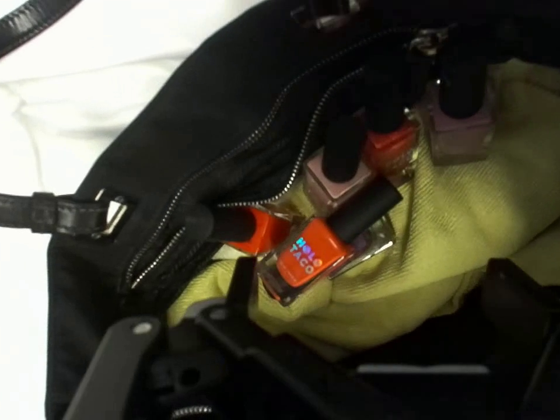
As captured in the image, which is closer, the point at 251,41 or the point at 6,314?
the point at 251,41

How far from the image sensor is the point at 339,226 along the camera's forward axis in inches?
7.71

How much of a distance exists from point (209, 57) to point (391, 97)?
0.247 ft

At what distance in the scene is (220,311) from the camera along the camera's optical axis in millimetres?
116

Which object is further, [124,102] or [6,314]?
[6,314]

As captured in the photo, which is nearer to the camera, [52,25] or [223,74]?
[223,74]

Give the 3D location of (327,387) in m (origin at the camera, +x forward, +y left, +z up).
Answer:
(0.081, -0.009, -0.034)

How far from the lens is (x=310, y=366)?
0.287 feet

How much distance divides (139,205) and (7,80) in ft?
0.450

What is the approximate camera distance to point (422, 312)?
0.247m

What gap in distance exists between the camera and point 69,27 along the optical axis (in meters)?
0.234

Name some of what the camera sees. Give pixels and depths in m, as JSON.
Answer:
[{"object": "red bottle", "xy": [391, 149], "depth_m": 0.193}, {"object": "purplish bottle", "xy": [459, 140], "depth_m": 0.187}, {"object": "mauve bottle", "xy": [325, 193], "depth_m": 0.199}, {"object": "orange bottle", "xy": [308, 256], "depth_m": 0.197}]

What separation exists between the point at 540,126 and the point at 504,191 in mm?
33

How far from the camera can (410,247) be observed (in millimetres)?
225

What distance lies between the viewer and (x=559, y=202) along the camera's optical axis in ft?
0.689

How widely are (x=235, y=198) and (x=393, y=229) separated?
3.42 inches

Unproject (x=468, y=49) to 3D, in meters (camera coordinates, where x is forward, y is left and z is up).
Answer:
(0.155, -0.069, 0.059)

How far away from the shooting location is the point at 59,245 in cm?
17.4
